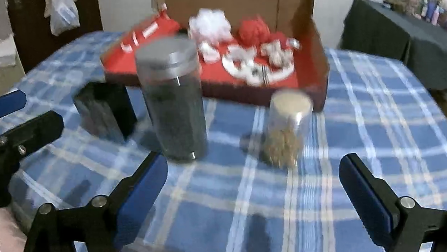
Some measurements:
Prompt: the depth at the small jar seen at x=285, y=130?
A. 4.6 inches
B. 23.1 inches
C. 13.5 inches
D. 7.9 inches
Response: D.

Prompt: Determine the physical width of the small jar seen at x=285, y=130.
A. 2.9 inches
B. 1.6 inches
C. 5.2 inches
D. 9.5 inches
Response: B.

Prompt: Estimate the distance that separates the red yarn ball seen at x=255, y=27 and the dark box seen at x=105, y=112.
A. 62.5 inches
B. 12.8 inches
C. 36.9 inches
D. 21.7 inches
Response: B.

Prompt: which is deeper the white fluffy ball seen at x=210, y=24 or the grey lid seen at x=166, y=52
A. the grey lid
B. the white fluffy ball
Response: B.

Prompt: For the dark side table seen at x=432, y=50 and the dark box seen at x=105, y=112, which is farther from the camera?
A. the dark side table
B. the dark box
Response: A.

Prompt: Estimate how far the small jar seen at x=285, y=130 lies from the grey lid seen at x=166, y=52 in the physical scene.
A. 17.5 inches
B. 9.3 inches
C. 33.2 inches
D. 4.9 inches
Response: D.

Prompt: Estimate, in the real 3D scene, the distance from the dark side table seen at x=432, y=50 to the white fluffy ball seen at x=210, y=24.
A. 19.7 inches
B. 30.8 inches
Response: B.

